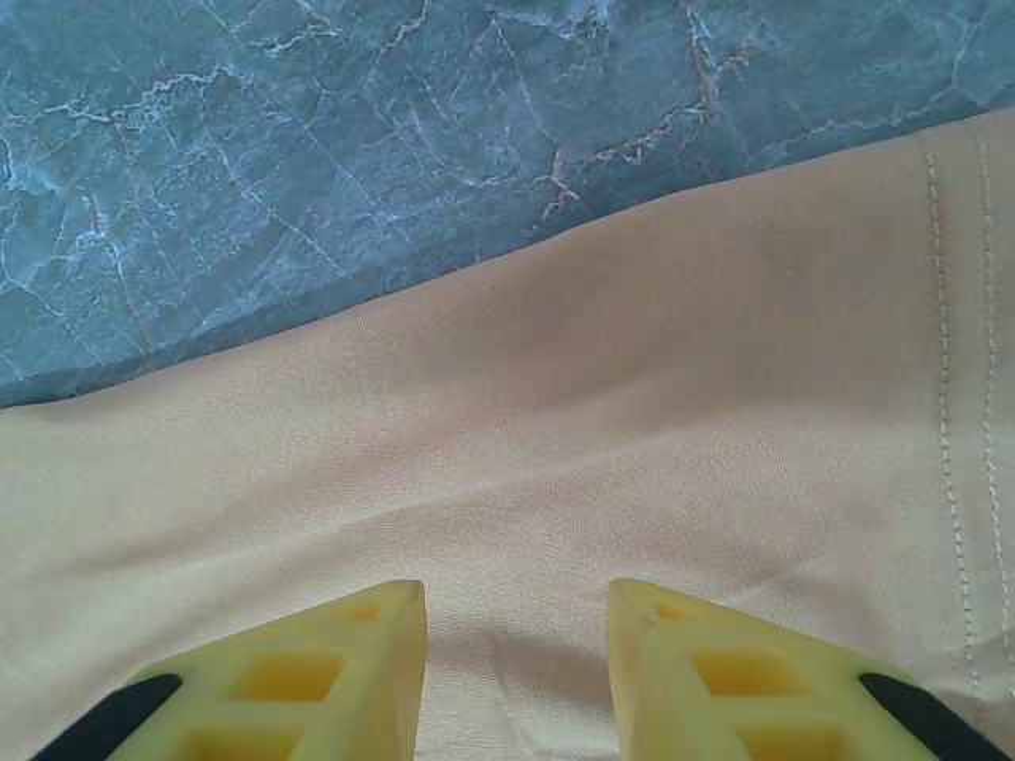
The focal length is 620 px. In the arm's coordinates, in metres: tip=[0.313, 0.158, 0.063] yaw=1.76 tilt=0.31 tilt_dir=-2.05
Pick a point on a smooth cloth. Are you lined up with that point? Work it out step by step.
Smooth cloth: at (635, 444)
Spot straight below the gripper: (568, 480)
Error right in the picture ≈ 0.014 m
Error up in the picture ≈ 0.010 m
Picture right, in the arm's axes = (cos(yaw), sin(yaw)) = (cos(1.76), sin(1.76)) = (-0.188, 0.982)
Picture up, in the arm's axes = (-sin(yaw), cos(yaw)) = (-0.982, -0.188)
Move = error right * picture right + error up * picture up = 0.014 * (-0.188, 0.982) + 0.010 * (-0.982, -0.188) = (-0.012, 0.012) m
Target = tip + move = (0.313, 0.158) + (-0.012, 0.012) = (0.301, 0.170) m
Distance to move = sqrt((-0.012)^2 + 0.012^2) = 0.017 m
Lined up (within 0.02 m)? 0.017 < 0.02, so yes
